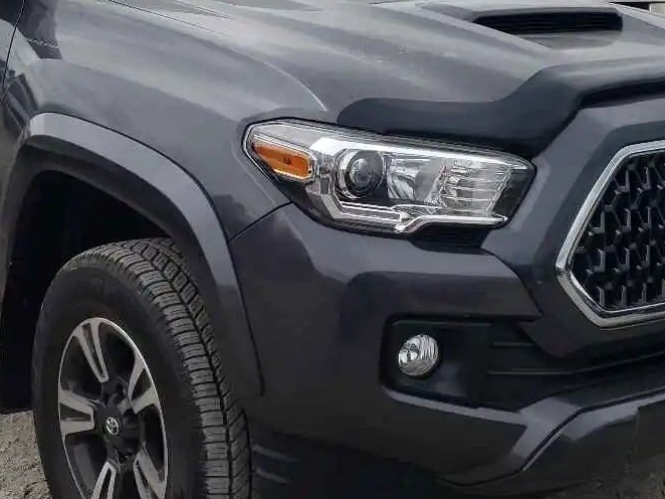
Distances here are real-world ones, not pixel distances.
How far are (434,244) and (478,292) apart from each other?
122mm

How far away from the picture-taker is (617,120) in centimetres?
241

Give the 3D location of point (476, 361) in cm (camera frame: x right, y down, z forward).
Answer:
(27, 21, 233)

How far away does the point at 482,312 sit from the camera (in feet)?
7.53

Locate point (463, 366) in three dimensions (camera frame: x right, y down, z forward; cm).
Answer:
(25, 22, 233)

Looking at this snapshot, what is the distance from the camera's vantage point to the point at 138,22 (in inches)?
113

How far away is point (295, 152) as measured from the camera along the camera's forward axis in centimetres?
234

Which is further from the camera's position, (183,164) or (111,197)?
(111,197)

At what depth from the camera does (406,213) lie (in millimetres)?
2315

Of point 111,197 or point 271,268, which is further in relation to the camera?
point 111,197

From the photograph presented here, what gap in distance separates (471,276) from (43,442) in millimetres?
1365

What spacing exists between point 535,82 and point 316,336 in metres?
0.66

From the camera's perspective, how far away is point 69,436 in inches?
118

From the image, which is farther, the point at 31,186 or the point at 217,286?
the point at 31,186

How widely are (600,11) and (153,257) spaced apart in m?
1.29

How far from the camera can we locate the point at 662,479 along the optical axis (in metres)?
3.71

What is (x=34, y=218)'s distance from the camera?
307 centimetres

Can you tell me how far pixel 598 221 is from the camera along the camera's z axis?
2.37 metres

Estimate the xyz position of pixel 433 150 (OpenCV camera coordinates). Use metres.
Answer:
(0.19, -0.19, 2.33)

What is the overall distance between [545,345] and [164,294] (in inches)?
32.0

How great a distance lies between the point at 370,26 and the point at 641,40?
648mm
